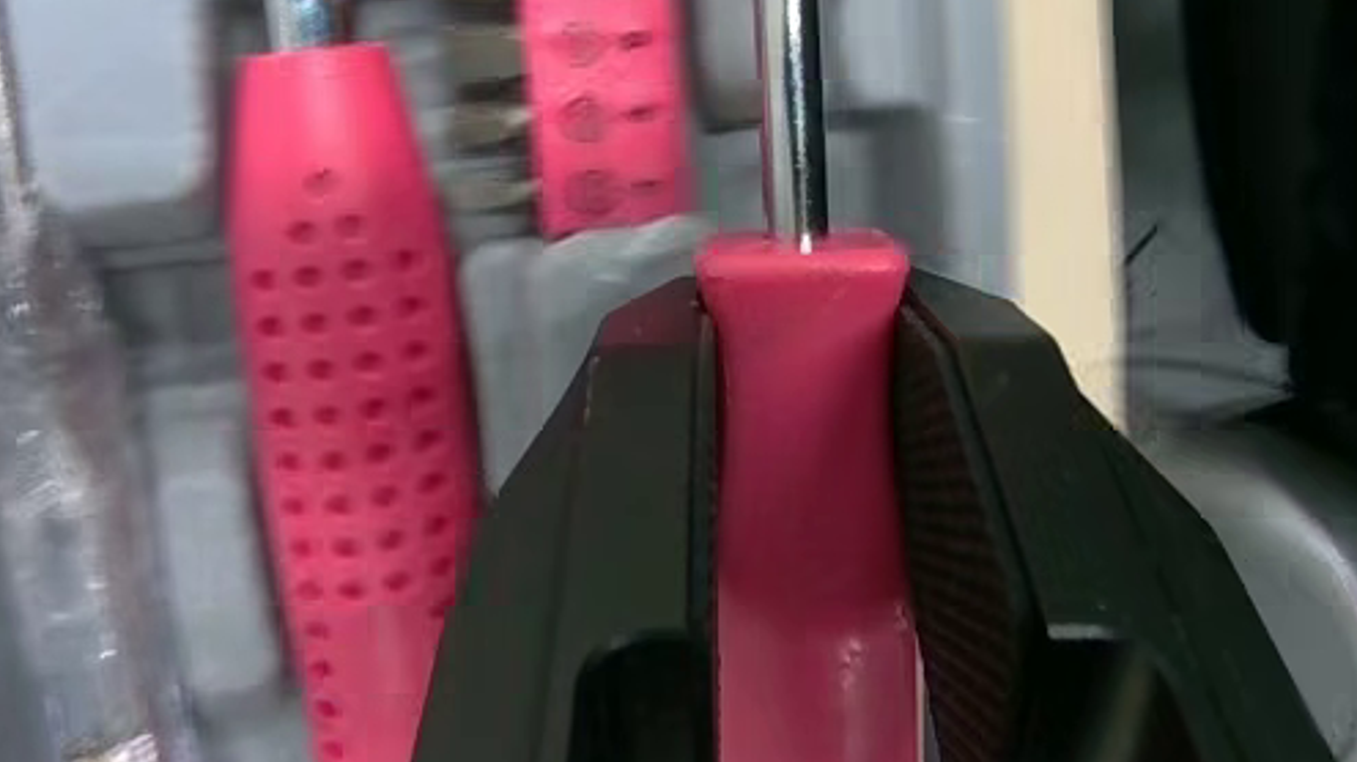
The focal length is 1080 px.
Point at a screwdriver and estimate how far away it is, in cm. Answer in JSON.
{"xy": [344, 278], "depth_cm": 11.0}
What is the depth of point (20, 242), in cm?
10.5
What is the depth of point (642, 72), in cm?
11.3
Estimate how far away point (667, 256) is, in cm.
11.5
